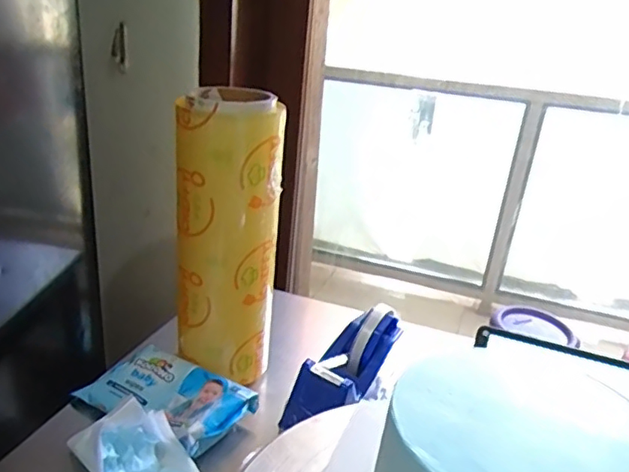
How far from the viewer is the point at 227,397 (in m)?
0.59

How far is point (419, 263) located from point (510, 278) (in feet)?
1.27

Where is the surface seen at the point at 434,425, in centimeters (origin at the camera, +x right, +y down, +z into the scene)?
(5.5, 8.8, 27.2)

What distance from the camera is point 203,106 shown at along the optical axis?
0.55 metres

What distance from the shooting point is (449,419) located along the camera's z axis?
0.910 feet

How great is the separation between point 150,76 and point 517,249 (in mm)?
1863

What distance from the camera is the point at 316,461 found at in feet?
1.27

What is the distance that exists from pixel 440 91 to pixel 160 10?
172.8 cm

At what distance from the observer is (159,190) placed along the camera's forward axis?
3.158 feet

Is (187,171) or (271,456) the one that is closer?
(271,456)

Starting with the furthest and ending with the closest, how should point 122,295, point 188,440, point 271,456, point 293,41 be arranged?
point 122,295 > point 293,41 > point 188,440 > point 271,456

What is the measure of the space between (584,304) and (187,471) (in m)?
2.26

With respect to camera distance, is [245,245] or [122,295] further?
[122,295]

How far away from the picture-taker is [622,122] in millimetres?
2265

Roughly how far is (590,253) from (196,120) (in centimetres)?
223.9

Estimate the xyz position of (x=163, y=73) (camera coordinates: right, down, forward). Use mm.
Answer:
(-249, -265, 968)

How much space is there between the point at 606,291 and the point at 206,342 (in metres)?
2.21

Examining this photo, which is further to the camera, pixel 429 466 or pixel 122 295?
pixel 122 295

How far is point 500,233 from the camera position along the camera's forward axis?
7.926 ft

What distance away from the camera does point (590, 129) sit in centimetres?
230.8

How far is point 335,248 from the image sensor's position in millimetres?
2738

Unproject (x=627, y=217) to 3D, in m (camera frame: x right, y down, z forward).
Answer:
(1.206, -0.067, 2.381)

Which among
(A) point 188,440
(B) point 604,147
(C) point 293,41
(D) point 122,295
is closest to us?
(A) point 188,440
